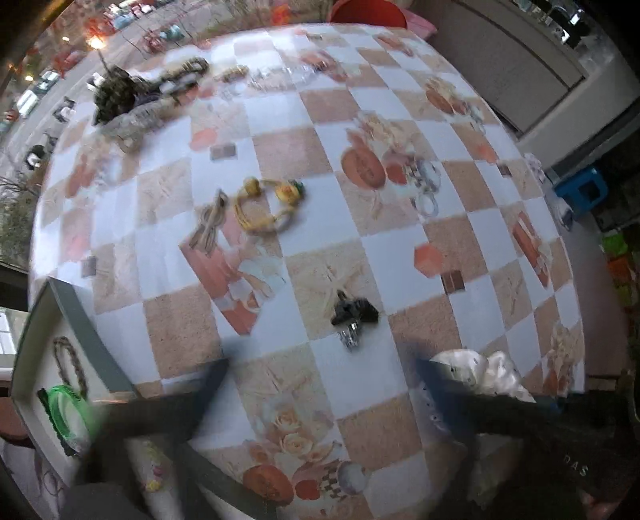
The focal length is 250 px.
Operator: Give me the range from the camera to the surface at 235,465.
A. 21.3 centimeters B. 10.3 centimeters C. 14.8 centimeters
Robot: C. 14.8 centimeters
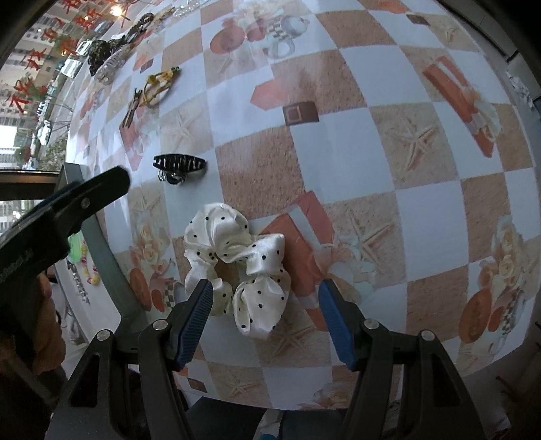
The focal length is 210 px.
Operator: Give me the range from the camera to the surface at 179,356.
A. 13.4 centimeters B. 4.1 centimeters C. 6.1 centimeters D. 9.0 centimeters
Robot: C. 6.1 centimeters
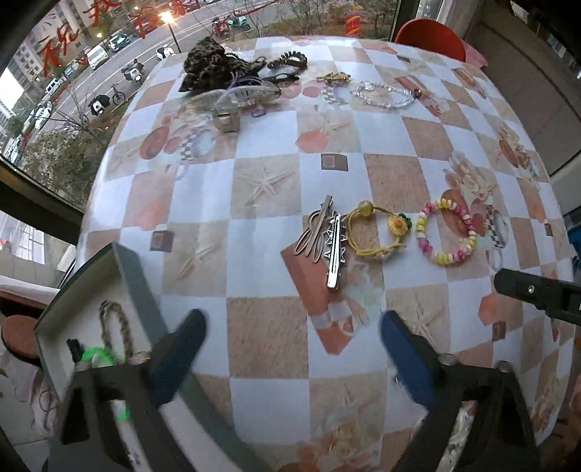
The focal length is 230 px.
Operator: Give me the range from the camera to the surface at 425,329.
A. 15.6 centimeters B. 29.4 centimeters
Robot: A. 15.6 centimeters
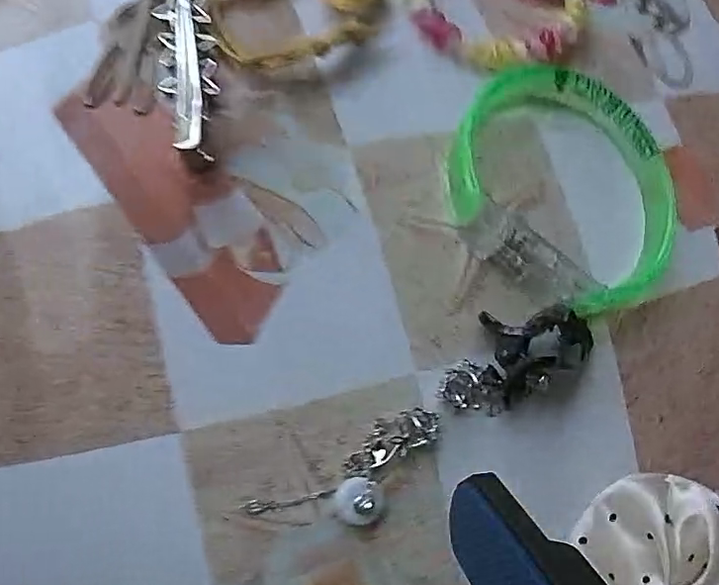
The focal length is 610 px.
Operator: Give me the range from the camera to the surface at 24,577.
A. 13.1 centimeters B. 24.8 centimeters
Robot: A. 13.1 centimeters
